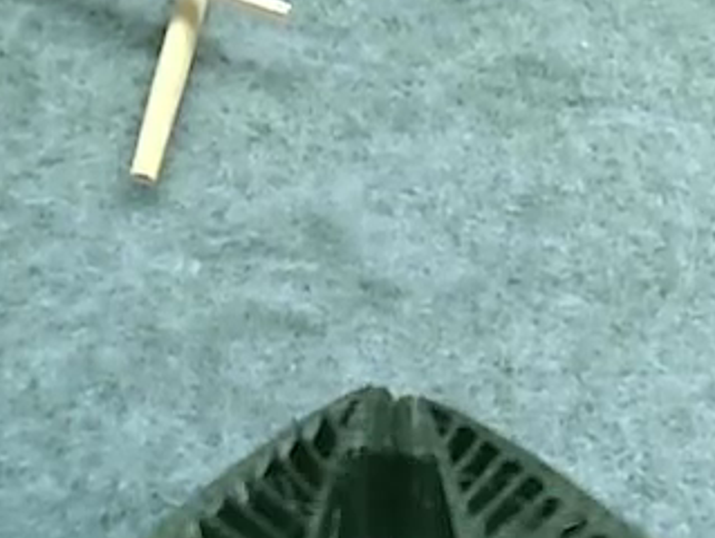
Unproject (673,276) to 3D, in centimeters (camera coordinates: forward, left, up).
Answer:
(20.2, -6.4, -0.2)

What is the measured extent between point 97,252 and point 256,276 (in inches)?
1.11

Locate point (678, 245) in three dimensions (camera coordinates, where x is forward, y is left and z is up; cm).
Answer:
(20.4, -6.6, 0.5)

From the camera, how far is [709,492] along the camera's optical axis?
7.41 inches

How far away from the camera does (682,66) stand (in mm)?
221

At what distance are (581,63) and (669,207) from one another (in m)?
0.037

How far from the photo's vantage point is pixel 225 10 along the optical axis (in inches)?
8.16

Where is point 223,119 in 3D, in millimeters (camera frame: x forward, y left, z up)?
(199, 26, 29)

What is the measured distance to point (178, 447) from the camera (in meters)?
0.175

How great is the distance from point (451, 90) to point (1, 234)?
0.298 ft

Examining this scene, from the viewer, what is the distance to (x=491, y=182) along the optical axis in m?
0.203

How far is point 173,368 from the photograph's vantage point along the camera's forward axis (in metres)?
0.180

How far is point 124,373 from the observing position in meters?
0.179

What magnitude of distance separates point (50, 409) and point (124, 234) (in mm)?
33

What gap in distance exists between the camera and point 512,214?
20.1cm

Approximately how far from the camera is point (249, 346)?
0.602 ft

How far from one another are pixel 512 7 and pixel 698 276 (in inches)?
2.81

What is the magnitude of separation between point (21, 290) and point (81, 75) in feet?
0.144
